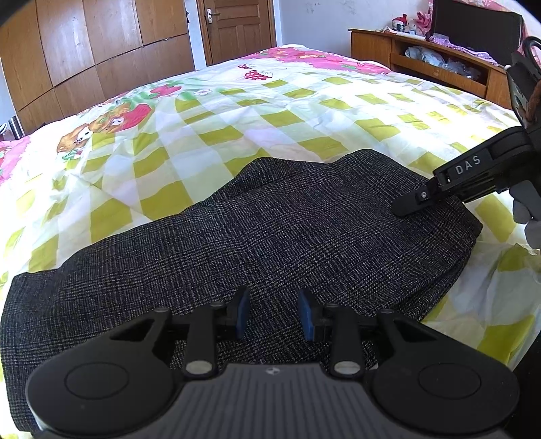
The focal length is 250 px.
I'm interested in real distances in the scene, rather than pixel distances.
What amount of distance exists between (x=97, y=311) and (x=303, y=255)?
161 mm

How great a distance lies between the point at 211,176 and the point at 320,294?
183mm

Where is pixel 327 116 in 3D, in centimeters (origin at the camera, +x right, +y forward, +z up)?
(8.9, 37.7, 19.2)

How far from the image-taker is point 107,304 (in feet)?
0.489

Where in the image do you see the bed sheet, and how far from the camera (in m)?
(304, 111), 0.401 m

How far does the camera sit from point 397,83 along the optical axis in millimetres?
542

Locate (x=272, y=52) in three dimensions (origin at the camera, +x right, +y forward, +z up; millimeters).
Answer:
(-2, 1109, 982)

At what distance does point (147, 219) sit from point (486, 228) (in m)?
0.367

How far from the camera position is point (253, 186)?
246 mm

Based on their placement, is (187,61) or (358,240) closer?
(358,240)

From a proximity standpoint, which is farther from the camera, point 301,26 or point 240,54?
point 240,54

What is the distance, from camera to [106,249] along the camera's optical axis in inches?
7.00

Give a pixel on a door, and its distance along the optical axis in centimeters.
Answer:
(236, 26), 210.7 centimeters

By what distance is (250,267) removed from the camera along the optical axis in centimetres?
18.2

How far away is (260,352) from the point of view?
0.141 meters

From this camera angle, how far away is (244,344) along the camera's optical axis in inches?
5.69

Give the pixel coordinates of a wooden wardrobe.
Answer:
(84, 50)

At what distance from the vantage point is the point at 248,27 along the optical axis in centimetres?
217.3

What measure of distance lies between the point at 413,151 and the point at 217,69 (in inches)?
32.43

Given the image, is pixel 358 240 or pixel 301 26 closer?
pixel 358 240
